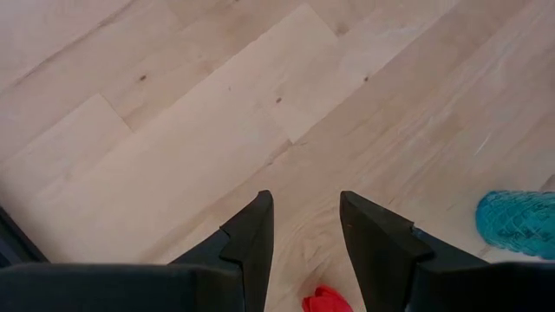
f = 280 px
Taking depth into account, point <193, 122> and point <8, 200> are 15.9 cm apart.
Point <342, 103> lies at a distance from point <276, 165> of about 8.6 cm.
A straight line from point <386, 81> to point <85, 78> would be 27.3 cm long.
